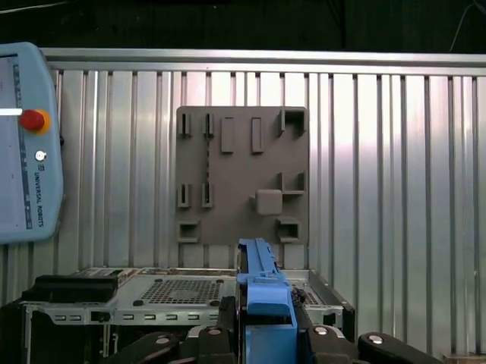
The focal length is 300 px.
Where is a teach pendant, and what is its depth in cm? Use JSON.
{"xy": [26, 144], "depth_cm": 43.4}
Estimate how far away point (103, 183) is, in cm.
47.3
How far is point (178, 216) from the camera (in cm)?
46.6
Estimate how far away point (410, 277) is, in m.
0.479
